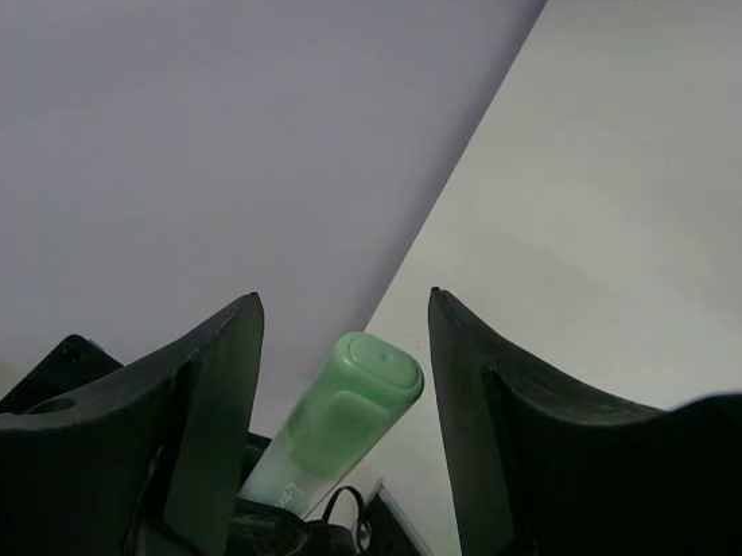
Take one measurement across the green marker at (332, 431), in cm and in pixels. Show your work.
Actual size ≈ 2.2 cm
Edges: (296, 406), (365, 453)
Size in pixels = √((365 - 296)² + (453 - 406)²) = 83 px
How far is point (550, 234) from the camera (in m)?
0.500
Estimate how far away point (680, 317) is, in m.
0.378
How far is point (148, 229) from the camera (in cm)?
54.2
